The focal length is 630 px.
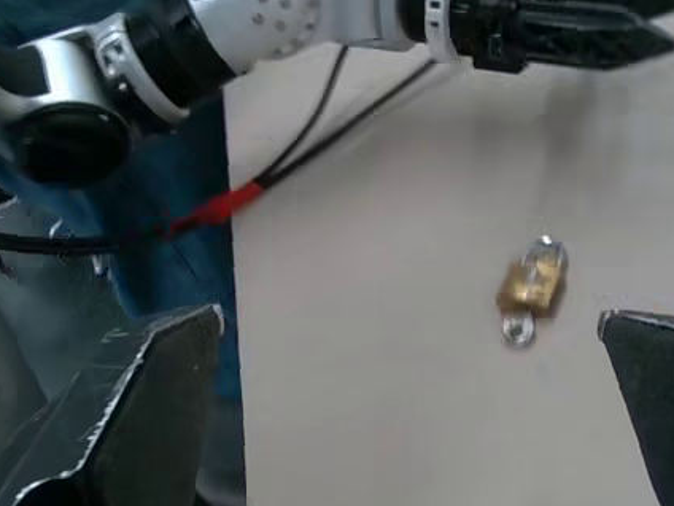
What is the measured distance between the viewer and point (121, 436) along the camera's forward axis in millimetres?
63

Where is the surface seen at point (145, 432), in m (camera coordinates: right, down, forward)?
(-0.021, 0.020, 0.069)

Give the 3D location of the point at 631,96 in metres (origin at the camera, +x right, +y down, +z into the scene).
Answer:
(0.151, -0.080, 0.319)

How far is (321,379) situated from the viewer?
0.873 feet

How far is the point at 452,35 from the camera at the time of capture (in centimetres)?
31.7

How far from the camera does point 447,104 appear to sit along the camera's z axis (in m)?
0.38

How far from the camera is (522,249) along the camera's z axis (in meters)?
0.27

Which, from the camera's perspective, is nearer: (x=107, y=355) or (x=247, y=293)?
(x=107, y=355)

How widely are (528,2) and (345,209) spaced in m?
0.14

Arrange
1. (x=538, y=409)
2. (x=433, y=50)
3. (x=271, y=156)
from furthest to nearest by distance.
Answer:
(x=271, y=156) → (x=433, y=50) → (x=538, y=409)

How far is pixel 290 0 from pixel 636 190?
197 millimetres

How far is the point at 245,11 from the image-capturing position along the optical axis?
337mm

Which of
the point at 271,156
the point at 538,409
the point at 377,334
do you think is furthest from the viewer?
the point at 271,156

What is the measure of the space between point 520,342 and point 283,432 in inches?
3.98

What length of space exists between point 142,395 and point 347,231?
0.875 feet

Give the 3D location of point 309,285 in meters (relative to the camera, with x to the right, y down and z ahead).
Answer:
(-0.013, 0.017, 0.314)

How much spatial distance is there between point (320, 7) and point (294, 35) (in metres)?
0.02

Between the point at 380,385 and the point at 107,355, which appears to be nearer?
the point at 107,355

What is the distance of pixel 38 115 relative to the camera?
33.0 cm

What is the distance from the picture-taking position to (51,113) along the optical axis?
1.088 ft

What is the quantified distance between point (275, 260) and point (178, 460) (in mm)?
264

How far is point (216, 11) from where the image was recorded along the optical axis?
337 mm

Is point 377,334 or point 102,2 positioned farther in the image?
point 102,2
